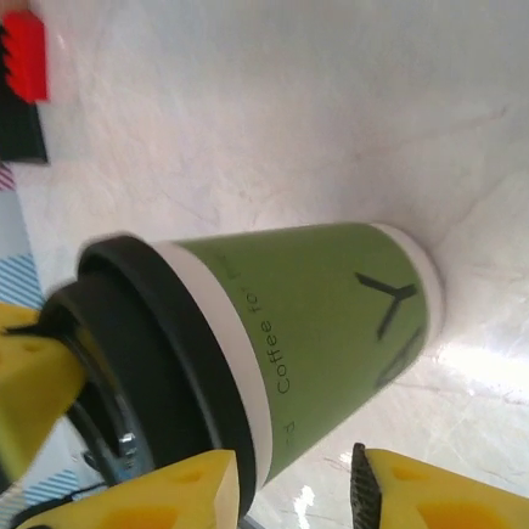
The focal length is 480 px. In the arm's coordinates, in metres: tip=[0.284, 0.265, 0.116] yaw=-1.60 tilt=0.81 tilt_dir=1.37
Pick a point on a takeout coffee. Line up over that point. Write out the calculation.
Takeout coffee: at (307, 328)
Where the gripper would land: (520, 319)
Offset right in the image ~ -0.026 m
Offset up in the image ~ 0.013 m
Image right, in the arm's axes = (cos(yaw), sin(yaw)) = (cos(-1.60), sin(-1.60)) = (-0.029, -1.000)
Image up, in the arm's axes = (-sin(yaw), cos(yaw)) = (1.000, -0.029)
Move = offset right * image right + offset up * image up = -0.026 * (-0.029, -1.000) + 0.013 * (1.000, -0.029) = (0.014, 0.026) m
Target = tip + move = (0.284, 0.265) + (0.014, 0.026) = (0.298, 0.291) m
Distance to move = sqrt(0.014**2 + 0.026**2) = 0.030 m
Lined up before moving (within 0.02 m)? 0.030 >= 0.02, so no
